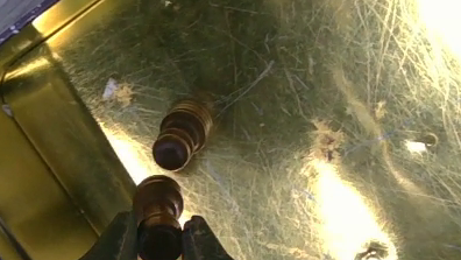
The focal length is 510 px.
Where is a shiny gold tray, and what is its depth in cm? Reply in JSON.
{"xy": [412, 25], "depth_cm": 14.7}
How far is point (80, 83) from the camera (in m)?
0.178
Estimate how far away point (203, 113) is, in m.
0.169
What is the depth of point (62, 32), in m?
0.173
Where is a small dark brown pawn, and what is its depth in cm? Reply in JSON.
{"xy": [186, 124], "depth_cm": 15.9}
